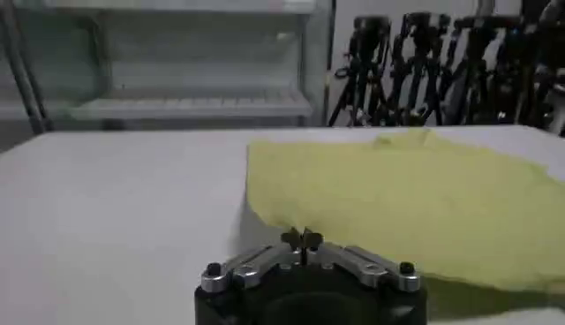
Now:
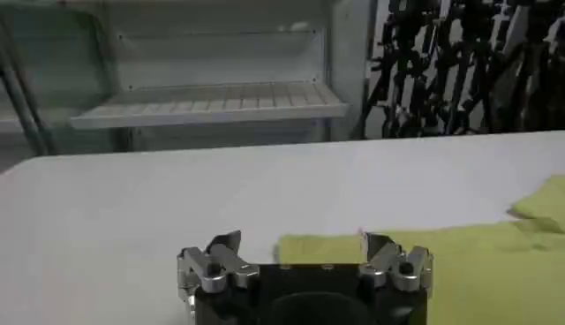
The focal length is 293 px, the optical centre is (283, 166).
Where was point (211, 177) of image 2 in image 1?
[191, 149]
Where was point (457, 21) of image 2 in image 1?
[410, 39]
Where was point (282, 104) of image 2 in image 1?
[258, 104]
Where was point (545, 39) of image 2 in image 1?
[483, 58]
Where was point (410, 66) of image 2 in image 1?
[371, 75]
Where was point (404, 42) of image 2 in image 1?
[365, 55]
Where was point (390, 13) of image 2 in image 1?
[355, 30]
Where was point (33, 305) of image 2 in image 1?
[72, 212]
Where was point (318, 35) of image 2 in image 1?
[292, 46]
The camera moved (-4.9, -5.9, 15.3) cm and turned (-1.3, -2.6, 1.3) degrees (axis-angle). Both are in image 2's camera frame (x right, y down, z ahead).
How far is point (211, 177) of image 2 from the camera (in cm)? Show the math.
Match in image 1: (191, 149)
Lens distortion: small
With the camera's turn undone = (191, 149) rotated by (1.3, 2.6, -1.3) degrees = (205, 145)
Disparity in y = 145 - 177 = -32 px
Pixels from centre = 145 - 166 = -21 px
Depth = (focal length * move down - pixels from centre * move ahead) / disparity = (293 * (-5.9) - (-21) * 15.3) / (-32) = (-1728.7 - (-321.3)) / (-32) = -1407.4 / (-32) = 44.0 cm
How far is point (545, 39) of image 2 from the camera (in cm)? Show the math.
Match in image 1: (483, 58)
Lens distortion: small
With the camera's turn undone = (483, 58) rotated by (1.3, 2.6, -1.3) degrees = (502, 42)
Disparity in x = 502 - 545 = -43 px
Pixels from centre = 502 - 283 = 219 px
Depth = (focal length * move right - pixels from centre * move ahead) / disparity = (293 * (-4.9) - 219 * 15.3) / (-43) = (-1435.7 - 3350.7) / (-43) = -4786.4 / (-43) = 111.3 cm
